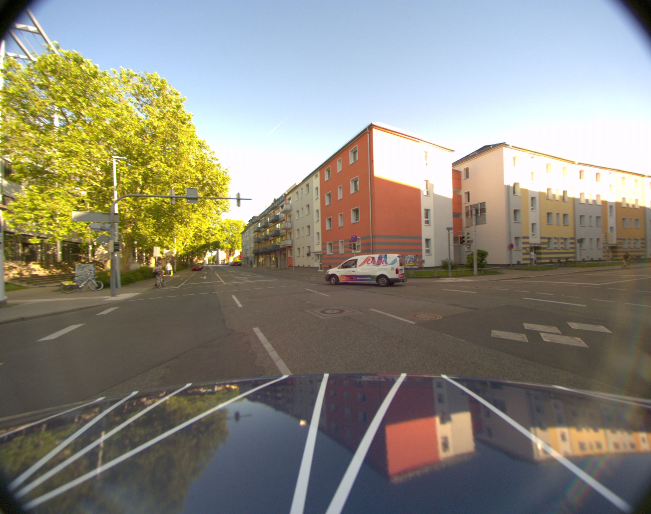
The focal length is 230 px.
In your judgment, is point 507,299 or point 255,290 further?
point 255,290

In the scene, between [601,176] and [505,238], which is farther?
[601,176]

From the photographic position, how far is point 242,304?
8960 millimetres

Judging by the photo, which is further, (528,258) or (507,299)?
(528,258)

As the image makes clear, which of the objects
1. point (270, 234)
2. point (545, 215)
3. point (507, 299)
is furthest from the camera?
point (270, 234)

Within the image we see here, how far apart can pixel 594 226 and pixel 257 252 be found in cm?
5735

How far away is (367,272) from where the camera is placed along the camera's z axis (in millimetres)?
12717

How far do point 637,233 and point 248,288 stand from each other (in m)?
51.4

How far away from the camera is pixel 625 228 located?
30.8m

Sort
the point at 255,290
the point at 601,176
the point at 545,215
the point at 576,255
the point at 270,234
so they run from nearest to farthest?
the point at 255,290
the point at 545,215
the point at 576,255
the point at 601,176
the point at 270,234

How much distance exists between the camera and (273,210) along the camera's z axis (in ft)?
154

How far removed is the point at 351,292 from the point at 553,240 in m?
28.1

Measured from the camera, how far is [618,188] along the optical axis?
99.5ft

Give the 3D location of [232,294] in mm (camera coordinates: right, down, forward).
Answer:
(-4922, 1796, 11919)

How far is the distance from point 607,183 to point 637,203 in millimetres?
7769

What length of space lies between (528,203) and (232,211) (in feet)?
99.2

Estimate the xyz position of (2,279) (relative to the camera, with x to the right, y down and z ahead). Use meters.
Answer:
(-12.64, 0.79, 8.91)

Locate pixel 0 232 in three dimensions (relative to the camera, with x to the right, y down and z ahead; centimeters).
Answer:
(-1270, -107, 891)

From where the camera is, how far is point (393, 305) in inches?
312

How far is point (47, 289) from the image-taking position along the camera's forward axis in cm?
1524

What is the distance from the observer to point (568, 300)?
322 inches

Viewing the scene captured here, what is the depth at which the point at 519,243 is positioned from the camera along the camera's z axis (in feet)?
77.0

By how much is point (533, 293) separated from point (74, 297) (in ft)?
73.5
